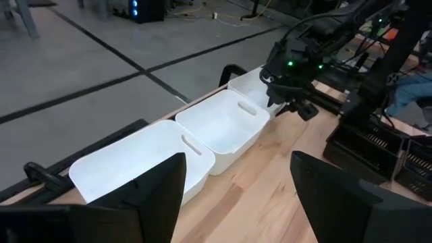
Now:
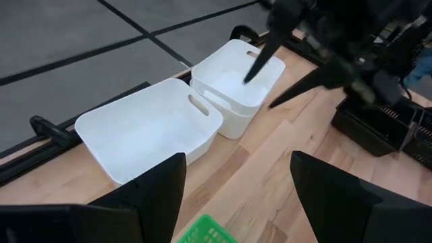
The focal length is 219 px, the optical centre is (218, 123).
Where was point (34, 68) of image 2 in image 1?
[31, 107]
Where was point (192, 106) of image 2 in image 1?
[185, 146]
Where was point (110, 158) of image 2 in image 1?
hidden
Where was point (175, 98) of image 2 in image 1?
[169, 138]
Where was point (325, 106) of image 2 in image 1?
[316, 138]
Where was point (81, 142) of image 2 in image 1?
[73, 187]
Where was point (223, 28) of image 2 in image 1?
[217, 63]
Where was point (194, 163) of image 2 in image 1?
[188, 203]
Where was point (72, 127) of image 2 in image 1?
[66, 172]
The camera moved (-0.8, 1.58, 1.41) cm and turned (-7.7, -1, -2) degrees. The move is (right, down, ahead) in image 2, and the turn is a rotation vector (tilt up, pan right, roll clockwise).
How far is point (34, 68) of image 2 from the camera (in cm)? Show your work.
Match in image 1: (31, 107)
Lens distortion: small
Corrected for the turn = (31, 107) rotated by (7.7, 1, 2) degrees = (35, 71)
Shift in y = 71 - 68 = 3 px, too small to triangulate
Depth ≈ 161.6 cm
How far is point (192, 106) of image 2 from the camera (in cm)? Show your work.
Match in image 1: (185, 146)
Lens distortion: small
Corrected for the turn = (185, 146) rotated by (7.7, 1, 2) degrees = (189, 115)
Shift in y = 115 - 106 = 9 px, too small to triangulate
Depth ≈ 40.8 cm
